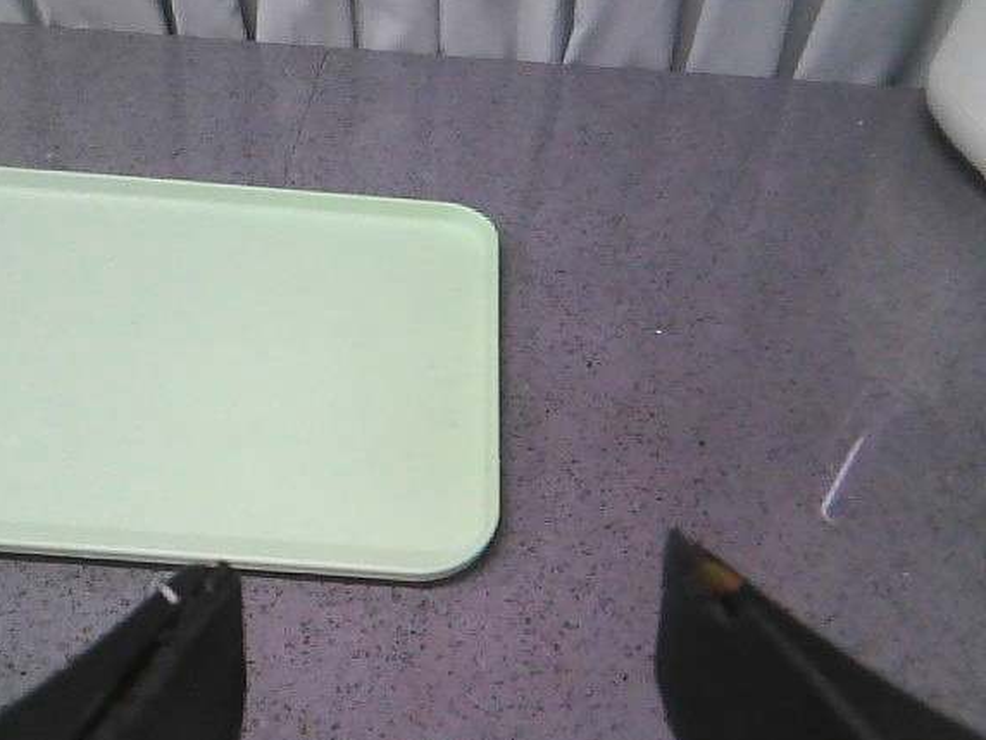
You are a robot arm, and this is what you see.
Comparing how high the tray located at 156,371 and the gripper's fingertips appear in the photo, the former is higher.
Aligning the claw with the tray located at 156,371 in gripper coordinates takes 13.7 cm to the left and 6.6 cm down.
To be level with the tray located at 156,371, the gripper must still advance 28.7 cm.
